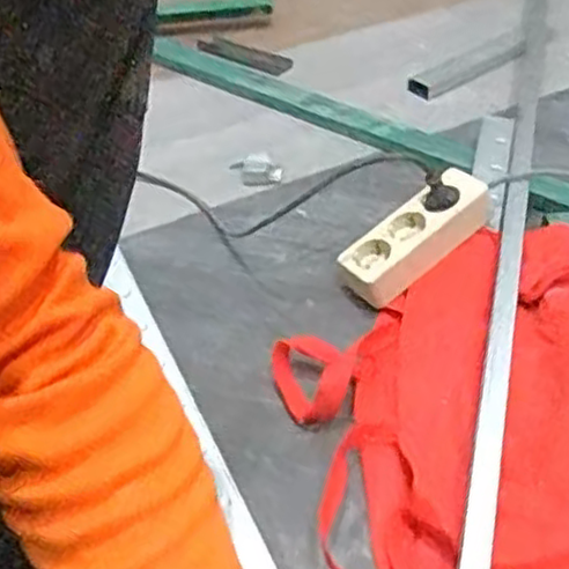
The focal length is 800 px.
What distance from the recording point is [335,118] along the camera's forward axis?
1004 millimetres

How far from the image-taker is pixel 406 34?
120.5 cm

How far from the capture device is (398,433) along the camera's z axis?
0.619m

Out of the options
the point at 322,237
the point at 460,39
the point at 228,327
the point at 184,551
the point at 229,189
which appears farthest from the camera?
the point at 460,39

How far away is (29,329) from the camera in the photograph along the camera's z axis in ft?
1.017

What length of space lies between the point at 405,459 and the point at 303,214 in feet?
1.189

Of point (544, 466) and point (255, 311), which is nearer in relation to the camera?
point (544, 466)

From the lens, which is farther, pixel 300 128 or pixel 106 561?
pixel 300 128

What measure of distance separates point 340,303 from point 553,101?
1.689 feet

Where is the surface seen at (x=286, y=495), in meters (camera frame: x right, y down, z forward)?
(0.002, 0.164, 0.621)

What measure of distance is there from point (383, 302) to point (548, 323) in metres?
0.154

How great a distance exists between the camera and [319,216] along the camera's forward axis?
2.895ft

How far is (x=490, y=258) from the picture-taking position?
78.5 cm

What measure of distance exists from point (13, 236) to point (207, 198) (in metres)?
0.635

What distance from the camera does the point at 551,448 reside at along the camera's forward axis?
58.1 centimetres

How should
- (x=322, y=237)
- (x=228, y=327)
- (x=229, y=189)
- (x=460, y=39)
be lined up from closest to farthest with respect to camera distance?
(x=228, y=327) < (x=322, y=237) < (x=229, y=189) < (x=460, y=39)

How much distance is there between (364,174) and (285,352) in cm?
31.9

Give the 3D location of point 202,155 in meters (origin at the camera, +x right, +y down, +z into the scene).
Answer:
(-0.099, -0.158, 0.991)

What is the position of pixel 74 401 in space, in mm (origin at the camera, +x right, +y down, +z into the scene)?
(-80, 45, 313)

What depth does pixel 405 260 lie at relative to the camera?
751 millimetres

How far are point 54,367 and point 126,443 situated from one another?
0.040 m

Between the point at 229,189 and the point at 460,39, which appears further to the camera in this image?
the point at 460,39

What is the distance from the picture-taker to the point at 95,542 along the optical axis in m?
0.309
